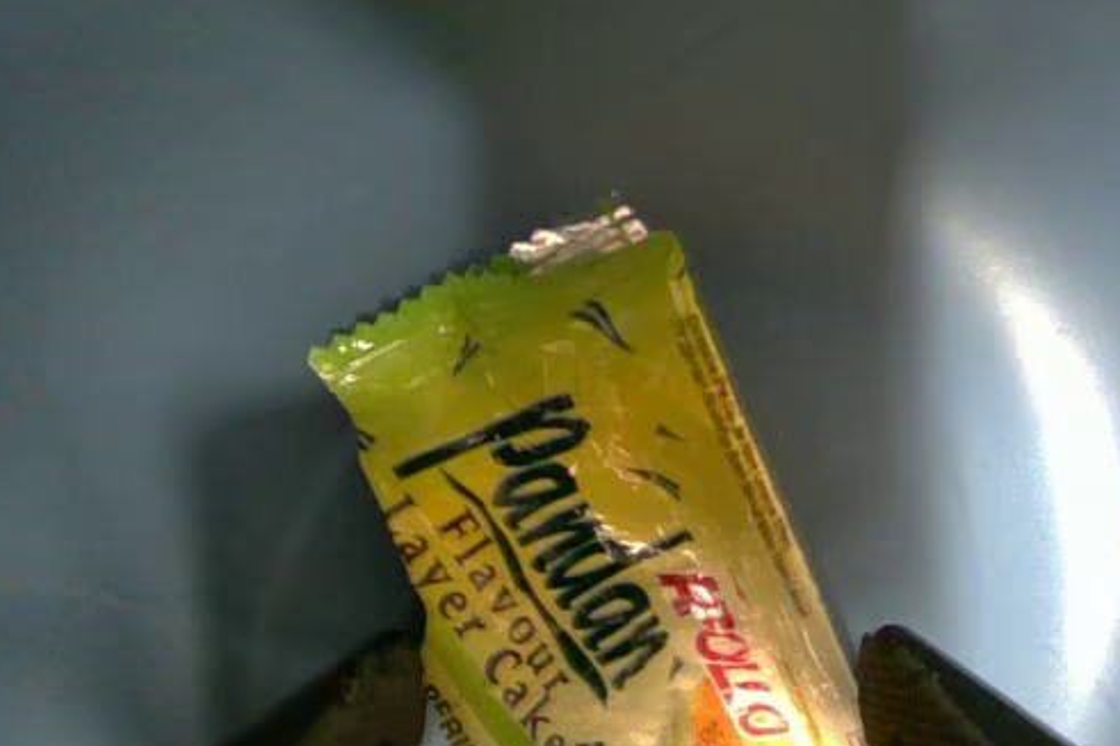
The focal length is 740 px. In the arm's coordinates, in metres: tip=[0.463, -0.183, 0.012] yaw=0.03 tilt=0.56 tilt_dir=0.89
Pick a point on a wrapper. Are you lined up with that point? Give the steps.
Wrapper: at (642, 690)
Going straight down, the gripper lands at: (627, 667)
Gap right in the picture ≈ -0.002 m
Gap up in the picture ≈ 0.001 m
Picture right, in the arm's axes = (cos(yaw), sin(yaw)) = (cos(0.03), sin(0.03)) = (1.000, 0.030)
Picture up, in the arm's axes = (-sin(yaw), cos(yaw)) = (-0.030, 1.000)
Move = gap right · picture right + gap up · picture up = -0.002 · (1.000, 0.030) + 0.001 · (-0.030, 1.000) = (-0.002, 0.001) m
New position = tip + move = (0.463, -0.183) + (-0.002, 0.001) = (0.461, -0.182) m
Distance to move = √((-0.002)² + 0.001²) = 0.002 m
Lined up (within 0.02 m)? 0.002 < 0.02, so yes
